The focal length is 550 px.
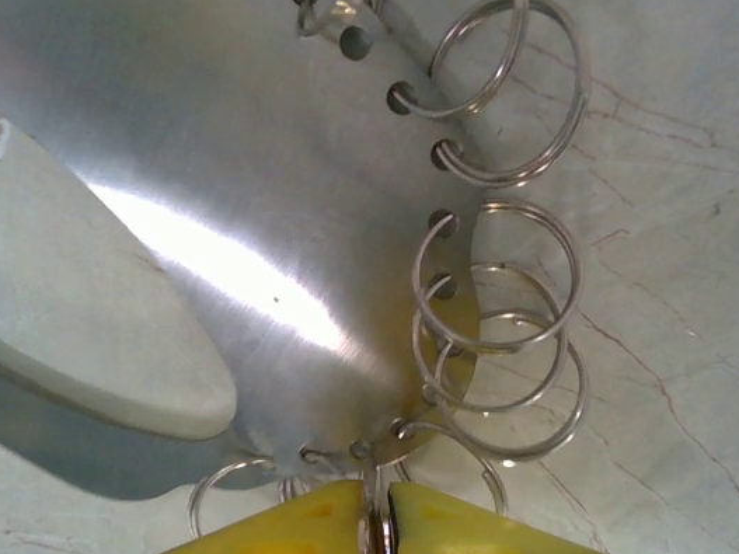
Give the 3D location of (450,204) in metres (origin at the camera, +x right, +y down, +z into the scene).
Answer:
(0.012, -0.011, 0.083)

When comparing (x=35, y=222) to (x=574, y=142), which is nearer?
(x=574, y=142)

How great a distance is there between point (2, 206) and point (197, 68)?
0.05 meters

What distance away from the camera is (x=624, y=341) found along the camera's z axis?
0.276ft

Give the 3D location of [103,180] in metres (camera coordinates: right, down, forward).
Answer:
(-0.046, -0.017, 0.095)

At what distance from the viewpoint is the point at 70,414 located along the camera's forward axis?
0.12 metres

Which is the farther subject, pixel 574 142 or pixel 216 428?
pixel 216 428

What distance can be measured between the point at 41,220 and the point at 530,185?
0.284ft

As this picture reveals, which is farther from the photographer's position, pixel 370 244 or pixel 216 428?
pixel 216 428

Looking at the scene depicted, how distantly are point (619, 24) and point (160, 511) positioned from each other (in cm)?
12.6

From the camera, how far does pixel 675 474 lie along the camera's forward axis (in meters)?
0.09

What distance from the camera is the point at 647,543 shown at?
95 mm

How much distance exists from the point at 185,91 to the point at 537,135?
53 millimetres

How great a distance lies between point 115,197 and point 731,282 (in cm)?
9.8

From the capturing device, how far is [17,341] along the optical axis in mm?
113

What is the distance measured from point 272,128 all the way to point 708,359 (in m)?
0.07

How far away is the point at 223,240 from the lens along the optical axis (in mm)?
93

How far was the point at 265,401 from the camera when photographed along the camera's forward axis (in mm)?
103

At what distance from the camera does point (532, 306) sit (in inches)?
3.36

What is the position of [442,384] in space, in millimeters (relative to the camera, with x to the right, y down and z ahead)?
(12, 18, 93)

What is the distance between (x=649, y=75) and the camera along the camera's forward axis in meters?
0.07
